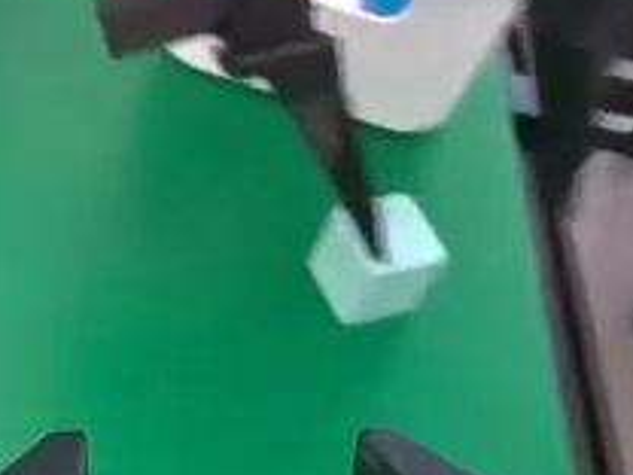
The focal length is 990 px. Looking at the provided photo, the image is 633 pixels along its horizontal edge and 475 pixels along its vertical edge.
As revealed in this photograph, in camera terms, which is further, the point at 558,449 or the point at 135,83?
the point at 135,83

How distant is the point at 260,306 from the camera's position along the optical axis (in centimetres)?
34.4

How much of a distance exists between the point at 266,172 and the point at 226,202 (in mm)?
23

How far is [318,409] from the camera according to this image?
32.4cm

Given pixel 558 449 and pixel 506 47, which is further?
pixel 506 47

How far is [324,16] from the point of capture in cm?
37.2

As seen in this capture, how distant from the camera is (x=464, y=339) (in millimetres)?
360

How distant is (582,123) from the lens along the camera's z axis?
0.29 m

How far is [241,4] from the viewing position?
0.841ft

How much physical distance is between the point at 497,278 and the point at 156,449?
151 mm

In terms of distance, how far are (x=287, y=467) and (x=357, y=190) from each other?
8.8cm

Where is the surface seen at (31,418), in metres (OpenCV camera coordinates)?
(-0.087, 0.055, 0.290)

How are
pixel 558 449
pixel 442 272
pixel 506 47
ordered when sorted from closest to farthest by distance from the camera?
pixel 558 449 < pixel 442 272 < pixel 506 47

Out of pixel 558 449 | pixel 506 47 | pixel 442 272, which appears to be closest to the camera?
pixel 558 449

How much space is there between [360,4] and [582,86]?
0.11 meters

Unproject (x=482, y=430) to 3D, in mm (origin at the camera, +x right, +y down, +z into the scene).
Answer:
(53, 64, 337)

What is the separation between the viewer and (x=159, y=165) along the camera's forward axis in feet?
1.22

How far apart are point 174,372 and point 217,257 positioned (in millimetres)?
52

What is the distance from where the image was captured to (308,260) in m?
0.36

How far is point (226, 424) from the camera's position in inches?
12.20

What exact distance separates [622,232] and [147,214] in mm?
1397

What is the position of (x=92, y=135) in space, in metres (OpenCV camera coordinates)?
(-0.085, -0.039, 0.371)
